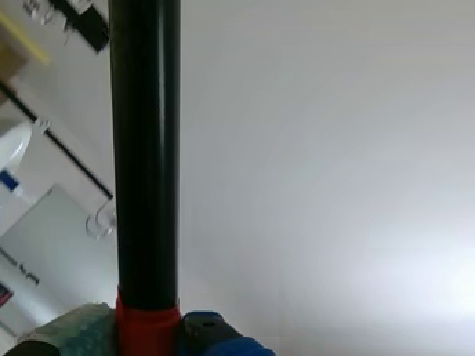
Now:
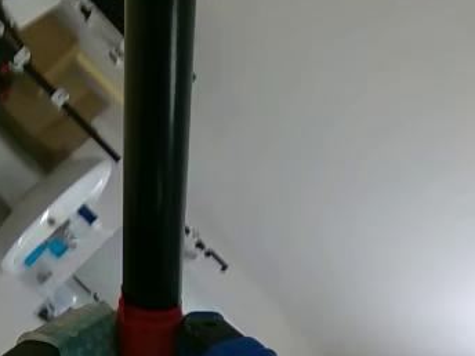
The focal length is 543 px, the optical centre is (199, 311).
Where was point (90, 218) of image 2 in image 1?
[11, 184]
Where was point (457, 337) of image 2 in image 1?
[380, 302]
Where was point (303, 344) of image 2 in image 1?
[233, 312]
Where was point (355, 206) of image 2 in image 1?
[282, 171]
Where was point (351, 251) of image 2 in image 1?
[278, 218]
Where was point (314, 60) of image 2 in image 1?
[238, 18]
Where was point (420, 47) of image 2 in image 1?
[343, 7]
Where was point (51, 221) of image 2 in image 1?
out of view
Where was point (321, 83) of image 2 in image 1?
[245, 43]
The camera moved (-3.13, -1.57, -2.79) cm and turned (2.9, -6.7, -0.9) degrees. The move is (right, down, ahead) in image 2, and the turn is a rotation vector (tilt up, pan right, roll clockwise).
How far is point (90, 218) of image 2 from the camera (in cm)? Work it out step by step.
In image 1: (11, 184)
Lens distortion: small
Corrected for the turn = (11, 184) rotated by (-2.9, 6.7, 0.9) degrees = (83, 214)
Disparity in x = 83 − 90 = -7 px, too small to triangulate
Estimated depth ≈ 240.5 cm
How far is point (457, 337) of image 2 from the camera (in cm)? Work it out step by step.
In image 1: (380, 302)
Lens distortion: small
Corrected for the turn = (380, 302) rotated by (-2.9, 6.7, 0.9) degrees = (454, 333)
Disparity in y = 333 − 337 = -4 px, too small to triangulate
Estimated depth ≈ 191.7 cm
